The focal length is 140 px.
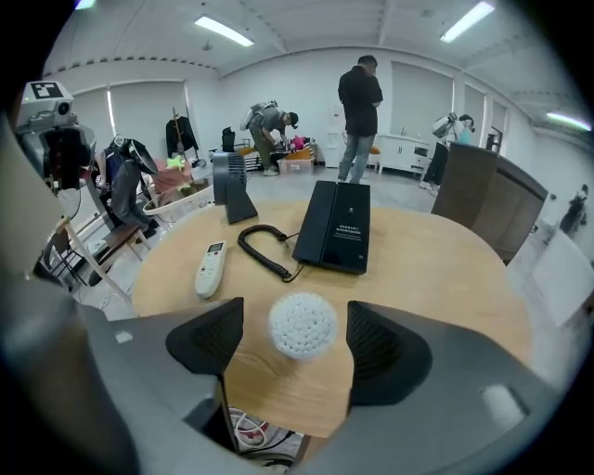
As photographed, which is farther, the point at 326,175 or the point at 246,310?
the point at 326,175

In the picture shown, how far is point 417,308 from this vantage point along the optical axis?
156 mm

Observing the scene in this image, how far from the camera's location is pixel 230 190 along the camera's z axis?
321 mm

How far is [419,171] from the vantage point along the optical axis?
2.088 metres

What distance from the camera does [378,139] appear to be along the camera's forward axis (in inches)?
85.70

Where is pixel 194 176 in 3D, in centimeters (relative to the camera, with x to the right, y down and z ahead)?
(-221.2, -125.6, 257.4)

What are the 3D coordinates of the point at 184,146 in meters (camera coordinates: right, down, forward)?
(-2.185, -1.732, 2.064)

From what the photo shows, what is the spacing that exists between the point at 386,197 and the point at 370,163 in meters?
1.667

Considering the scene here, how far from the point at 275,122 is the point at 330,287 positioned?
8.490 feet

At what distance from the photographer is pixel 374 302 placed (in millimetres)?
177

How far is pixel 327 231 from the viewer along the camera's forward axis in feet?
0.793

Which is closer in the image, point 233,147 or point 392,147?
point 392,147

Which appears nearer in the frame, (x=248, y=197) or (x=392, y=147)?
(x=248, y=197)

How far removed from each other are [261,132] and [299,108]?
1.313m

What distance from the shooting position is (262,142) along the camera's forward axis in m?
2.225

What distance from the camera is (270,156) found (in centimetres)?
264.6

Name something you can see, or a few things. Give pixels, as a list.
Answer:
- white ball (303,325)

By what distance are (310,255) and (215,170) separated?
295 millimetres
